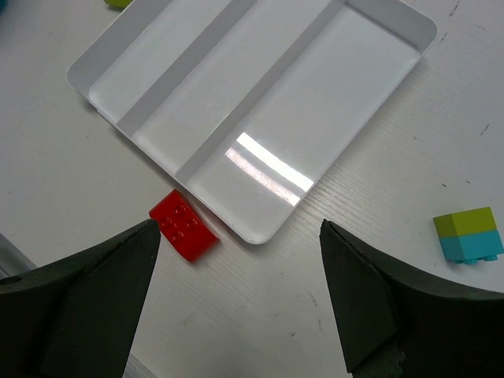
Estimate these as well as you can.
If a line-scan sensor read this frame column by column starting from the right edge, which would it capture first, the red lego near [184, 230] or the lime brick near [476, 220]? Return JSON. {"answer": "the lime brick"}
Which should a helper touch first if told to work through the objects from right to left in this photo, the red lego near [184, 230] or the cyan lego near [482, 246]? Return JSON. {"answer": "the cyan lego"}
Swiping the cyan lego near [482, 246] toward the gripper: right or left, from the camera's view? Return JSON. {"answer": "left"}
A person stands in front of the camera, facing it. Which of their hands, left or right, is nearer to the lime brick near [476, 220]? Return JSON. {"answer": "left"}
